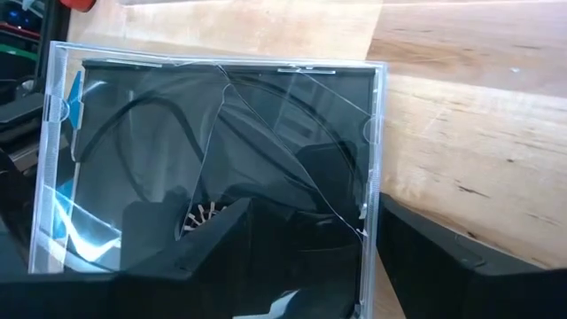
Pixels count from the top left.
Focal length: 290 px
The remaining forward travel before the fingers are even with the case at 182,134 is 2.2 cm.
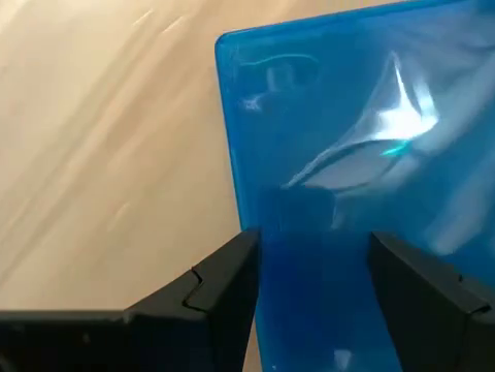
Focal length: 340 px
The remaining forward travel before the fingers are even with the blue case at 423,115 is 2.0 cm.
